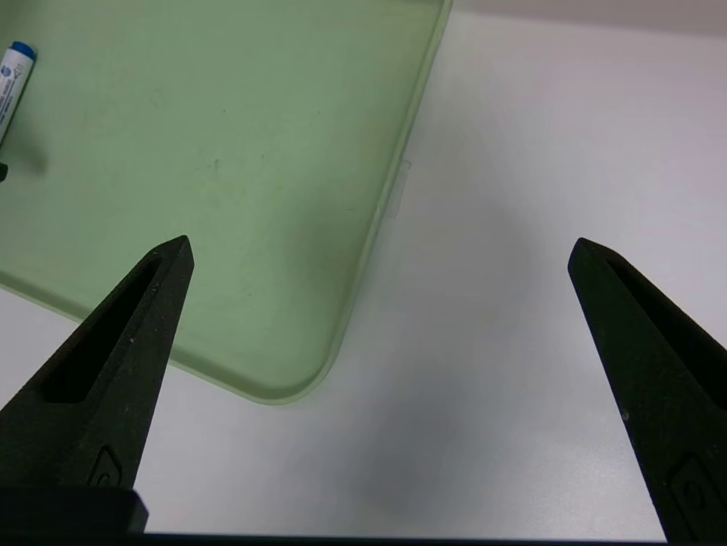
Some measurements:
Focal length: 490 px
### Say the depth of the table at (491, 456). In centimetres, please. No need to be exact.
23 centimetres or so.

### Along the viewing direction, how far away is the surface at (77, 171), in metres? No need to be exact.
Approximately 0.31 metres.

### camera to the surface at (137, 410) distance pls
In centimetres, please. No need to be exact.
Its depth is about 8 centimetres.

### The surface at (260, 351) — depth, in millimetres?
I'd estimate 263 millimetres.

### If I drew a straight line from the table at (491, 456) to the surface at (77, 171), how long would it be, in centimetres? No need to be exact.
My estimate is 30 centimetres.

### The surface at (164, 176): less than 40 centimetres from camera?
yes

